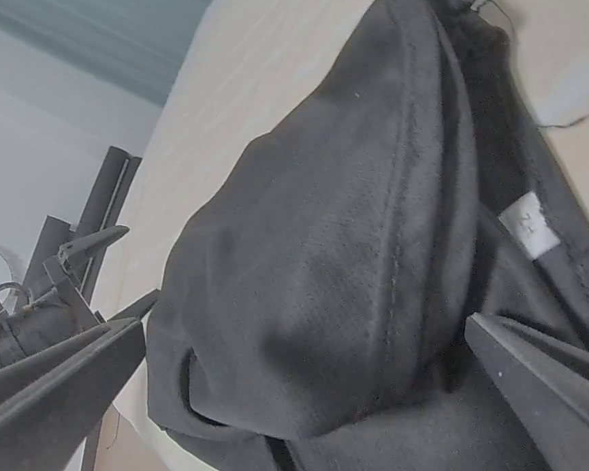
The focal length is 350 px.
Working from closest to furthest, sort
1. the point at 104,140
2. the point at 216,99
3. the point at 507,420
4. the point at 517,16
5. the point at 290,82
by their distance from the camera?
the point at 507,420 → the point at 517,16 → the point at 290,82 → the point at 216,99 → the point at 104,140

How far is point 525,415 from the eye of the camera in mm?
66

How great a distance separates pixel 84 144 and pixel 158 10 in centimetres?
119.8

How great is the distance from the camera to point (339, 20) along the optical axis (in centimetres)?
23.7

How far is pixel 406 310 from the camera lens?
97 mm

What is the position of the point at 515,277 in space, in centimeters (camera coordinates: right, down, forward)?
(6.2, 1.4, 9.2)

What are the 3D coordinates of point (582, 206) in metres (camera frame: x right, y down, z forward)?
(0.083, -0.004, 0.085)

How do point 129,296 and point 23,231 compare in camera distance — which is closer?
point 129,296

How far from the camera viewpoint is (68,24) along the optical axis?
1.796 meters

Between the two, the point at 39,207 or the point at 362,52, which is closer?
the point at 362,52

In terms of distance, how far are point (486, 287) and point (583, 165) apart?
0.153 ft

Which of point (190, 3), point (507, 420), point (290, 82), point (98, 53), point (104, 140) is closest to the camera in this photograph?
point (507, 420)

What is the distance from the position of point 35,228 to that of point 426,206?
108.25 inches

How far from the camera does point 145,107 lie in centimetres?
250.2

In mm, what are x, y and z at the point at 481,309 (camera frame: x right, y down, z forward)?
(54, 23, 98)

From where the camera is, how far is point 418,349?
98 mm

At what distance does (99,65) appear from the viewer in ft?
7.110

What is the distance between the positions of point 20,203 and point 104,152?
28.36 inches

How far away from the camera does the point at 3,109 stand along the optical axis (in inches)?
79.65

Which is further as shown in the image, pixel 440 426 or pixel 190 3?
pixel 190 3

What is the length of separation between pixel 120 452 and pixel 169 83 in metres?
2.428

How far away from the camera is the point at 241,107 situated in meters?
0.368
